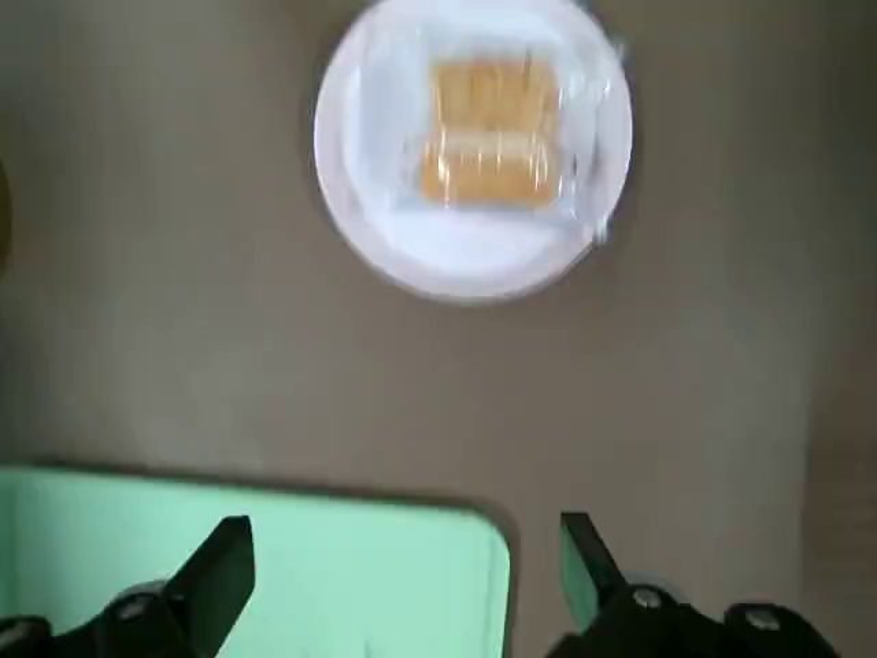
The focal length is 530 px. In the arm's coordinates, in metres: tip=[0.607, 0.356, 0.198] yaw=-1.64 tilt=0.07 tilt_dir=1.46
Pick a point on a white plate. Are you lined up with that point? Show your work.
White plate: at (446, 257)
Where the gripper would land: (448, 381)
Error right in the image ≈ -0.001 m
Error up in the image ≈ 0.080 m
Image right, in the arm's axes = (cos(yaw), sin(yaw)) = (cos(-1.64), sin(-1.64)) = (-0.069, -0.998)
Image up, in the arm's axes = (-sin(yaw), cos(yaw)) = (0.998, -0.069)
Move = error right × image right + error up × image up = -0.001 × (-0.069, -0.998) + 0.080 × (0.998, -0.069) = (0.080, -0.005) m
Goal = tip + move = (0.607, 0.356) + (0.080, -0.005) = (0.687, 0.351) m
Distance to move = √(0.080² + (-0.005)²) = 0.080 m
Lined up (within 0.02 m)? 0.080 ≥ 0.02, so no
